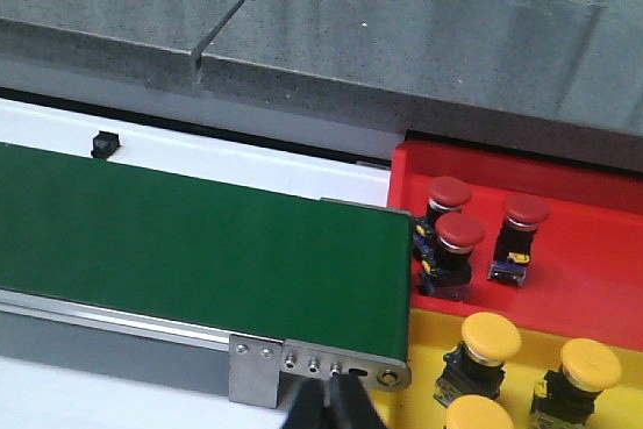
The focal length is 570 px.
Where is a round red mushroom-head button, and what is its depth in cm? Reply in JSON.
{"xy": [522, 208], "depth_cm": 46.8}
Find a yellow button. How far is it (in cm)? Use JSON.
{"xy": [478, 424], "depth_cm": 31.0}
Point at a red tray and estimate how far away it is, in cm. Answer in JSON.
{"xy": [615, 267], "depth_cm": 54.6}
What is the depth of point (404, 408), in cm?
40.4
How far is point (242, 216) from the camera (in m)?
0.431
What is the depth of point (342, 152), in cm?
63.7
